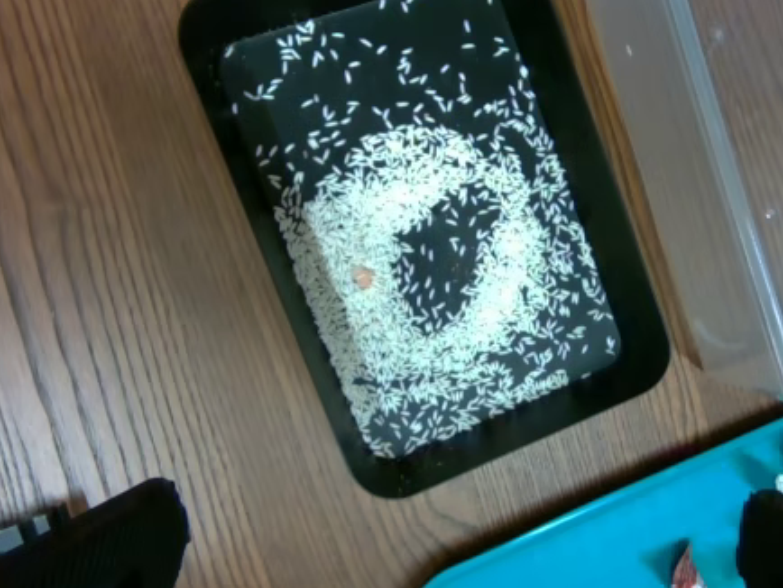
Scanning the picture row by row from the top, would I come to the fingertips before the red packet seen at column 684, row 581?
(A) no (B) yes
B
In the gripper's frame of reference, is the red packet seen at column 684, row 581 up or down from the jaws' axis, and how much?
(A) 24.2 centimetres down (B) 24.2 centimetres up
A
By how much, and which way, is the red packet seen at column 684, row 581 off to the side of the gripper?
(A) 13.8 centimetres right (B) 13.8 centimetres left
A
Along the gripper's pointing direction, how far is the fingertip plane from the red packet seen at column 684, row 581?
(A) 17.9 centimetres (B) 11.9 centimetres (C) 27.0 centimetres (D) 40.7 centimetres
A
